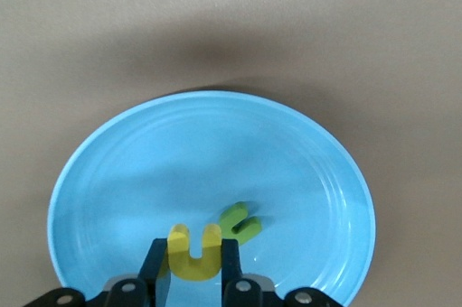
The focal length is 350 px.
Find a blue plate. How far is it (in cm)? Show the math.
Position in the image: (182, 156)
Edges: (53, 192), (370, 200)
Size in the image = √((370 - 53)² + (200 - 192)²) = 317 px
Actual size ≈ 18.2 cm
Distance from the camera = focal length × actual size / size in the image = 350 × 18.2 / 317 = 20.1 cm
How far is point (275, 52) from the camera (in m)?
0.199
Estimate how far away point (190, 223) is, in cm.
22.7
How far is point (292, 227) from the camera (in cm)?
22.7
